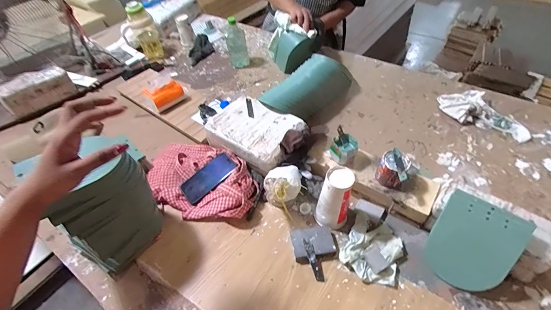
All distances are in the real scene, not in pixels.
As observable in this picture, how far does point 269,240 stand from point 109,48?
1289 millimetres

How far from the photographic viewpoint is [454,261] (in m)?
0.597

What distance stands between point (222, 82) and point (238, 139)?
21.31 inches

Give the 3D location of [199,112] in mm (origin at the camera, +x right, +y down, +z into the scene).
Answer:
(-279, -157, 1017)

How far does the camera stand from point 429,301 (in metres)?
0.592

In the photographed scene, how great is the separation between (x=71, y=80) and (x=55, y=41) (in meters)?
0.206

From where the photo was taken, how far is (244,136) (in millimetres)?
826

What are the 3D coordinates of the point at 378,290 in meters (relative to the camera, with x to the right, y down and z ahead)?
(0.226, 0.298, 0.608)

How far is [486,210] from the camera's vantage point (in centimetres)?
57.8

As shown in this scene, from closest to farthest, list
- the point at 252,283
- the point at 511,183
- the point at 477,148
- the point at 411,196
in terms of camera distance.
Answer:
the point at 252,283 → the point at 411,196 → the point at 511,183 → the point at 477,148

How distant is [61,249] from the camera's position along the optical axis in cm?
67.6

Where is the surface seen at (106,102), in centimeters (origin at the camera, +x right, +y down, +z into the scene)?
(-25.2, -7.8, 41.0)

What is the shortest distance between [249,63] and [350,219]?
0.892 meters

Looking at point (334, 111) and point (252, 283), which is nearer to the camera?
point (252, 283)

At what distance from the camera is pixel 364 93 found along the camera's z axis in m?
1.080

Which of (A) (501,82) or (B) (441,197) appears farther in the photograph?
(A) (501,82)

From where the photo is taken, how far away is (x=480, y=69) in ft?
6.317

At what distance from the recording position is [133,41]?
1417mm

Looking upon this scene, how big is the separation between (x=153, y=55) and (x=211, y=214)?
1.081 metres

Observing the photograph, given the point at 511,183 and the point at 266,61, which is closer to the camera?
the point at 511,183

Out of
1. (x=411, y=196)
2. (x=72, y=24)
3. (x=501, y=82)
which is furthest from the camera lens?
(x=501, y=82)

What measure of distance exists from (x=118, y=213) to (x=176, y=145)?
0.422 metres

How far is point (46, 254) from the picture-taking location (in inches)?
26.28
